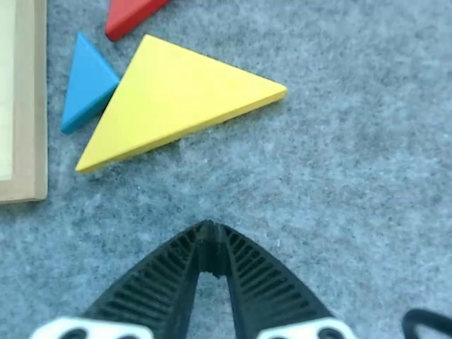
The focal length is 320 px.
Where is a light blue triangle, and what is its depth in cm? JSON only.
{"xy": [93, 80], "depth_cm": 13.8}
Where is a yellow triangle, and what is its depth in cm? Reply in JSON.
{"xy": [174, 92], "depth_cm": 13.3}
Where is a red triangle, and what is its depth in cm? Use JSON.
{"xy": [128, 13], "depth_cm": 14.3}
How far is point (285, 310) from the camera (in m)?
0.083
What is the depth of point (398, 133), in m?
0.134
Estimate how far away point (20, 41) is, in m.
0.144
